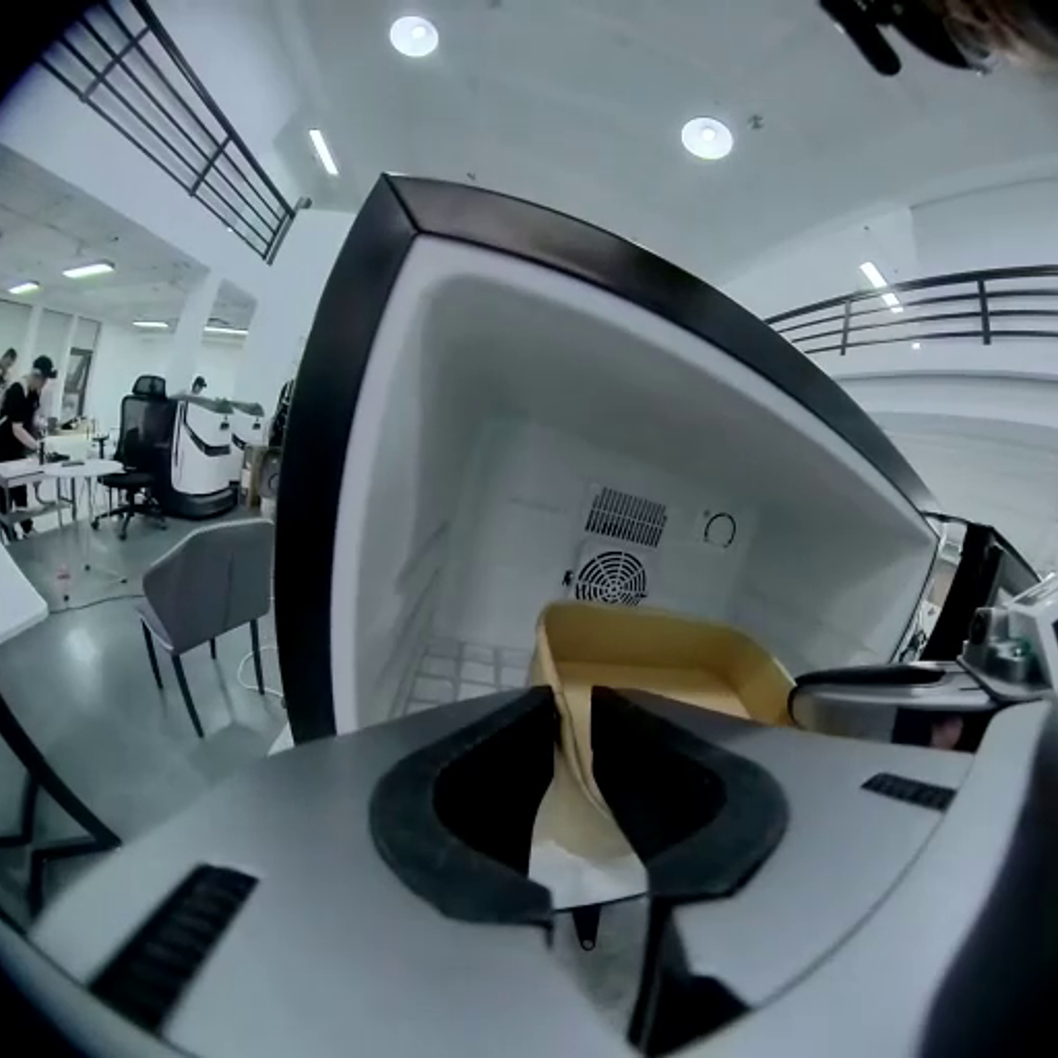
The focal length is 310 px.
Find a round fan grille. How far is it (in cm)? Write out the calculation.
Pixel: (612, 579)
Opposite edges: (577, 577), (645, 577)
Span in the image = 645 - 577 = 68 px
Physical span ~ 7.5 cm
Distance = focal length * physical span / span in the image = 310 * 7.5 / 68 = 34.2 cm
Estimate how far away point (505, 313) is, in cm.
8.4
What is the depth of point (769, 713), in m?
0.153
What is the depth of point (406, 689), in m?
0.183
